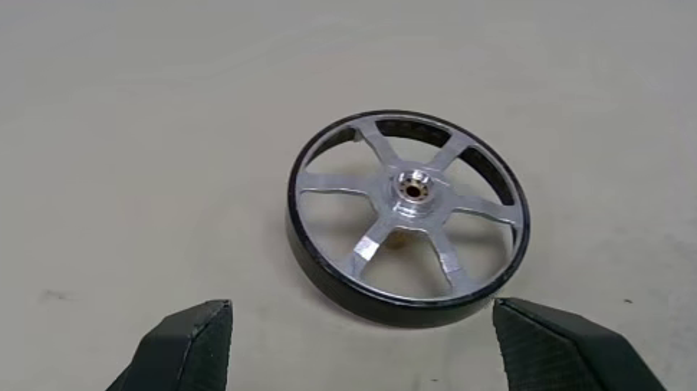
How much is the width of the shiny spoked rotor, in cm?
Roughly 7.1 cm.

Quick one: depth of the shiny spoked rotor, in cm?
Close to 16.6 cm.

